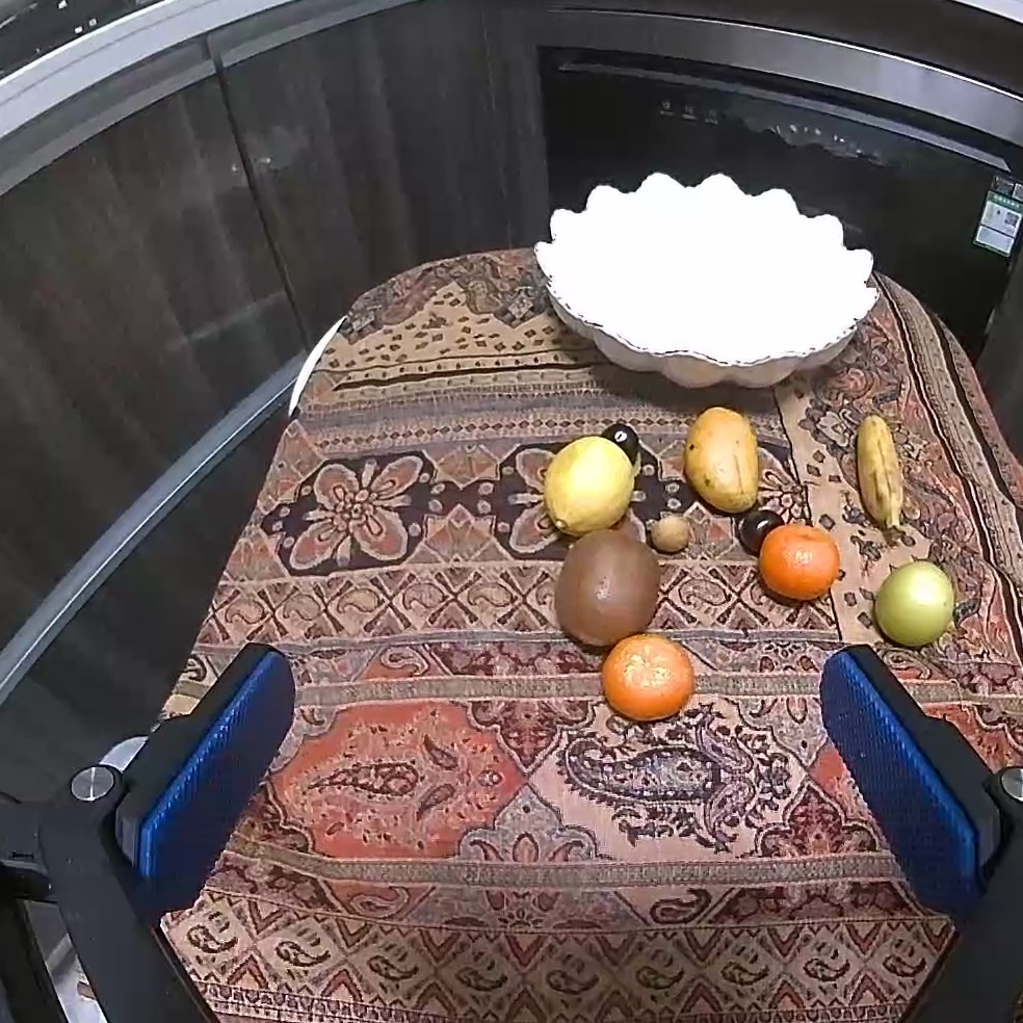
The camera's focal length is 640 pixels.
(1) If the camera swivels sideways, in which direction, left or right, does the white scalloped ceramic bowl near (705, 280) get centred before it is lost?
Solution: Right.
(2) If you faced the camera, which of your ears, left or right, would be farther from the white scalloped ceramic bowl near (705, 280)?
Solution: Right.
